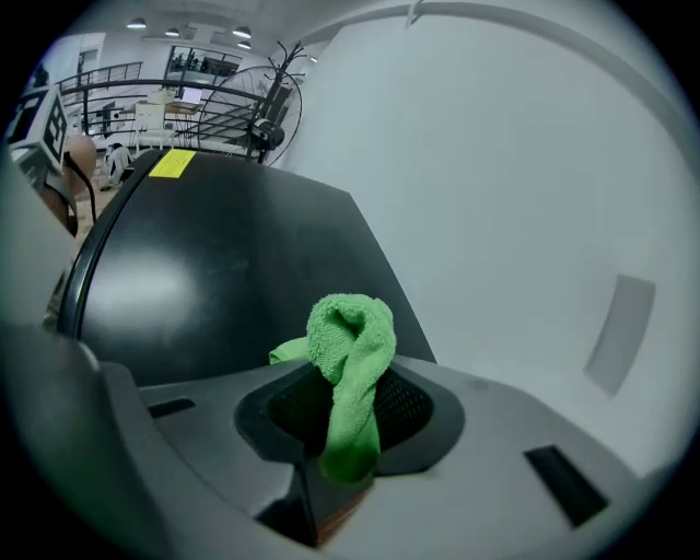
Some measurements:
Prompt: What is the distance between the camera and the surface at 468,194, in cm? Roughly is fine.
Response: About 37 centimeters

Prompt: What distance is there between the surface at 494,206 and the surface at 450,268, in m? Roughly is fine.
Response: About 0.20 meters

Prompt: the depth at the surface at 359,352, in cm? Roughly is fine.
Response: About 9 centimeters

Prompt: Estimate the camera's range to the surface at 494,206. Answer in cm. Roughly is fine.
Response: About 32 centimeters

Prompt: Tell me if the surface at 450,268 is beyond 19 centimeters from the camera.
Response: Yes

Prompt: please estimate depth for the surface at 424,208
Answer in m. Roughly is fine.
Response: About 0.46 meters

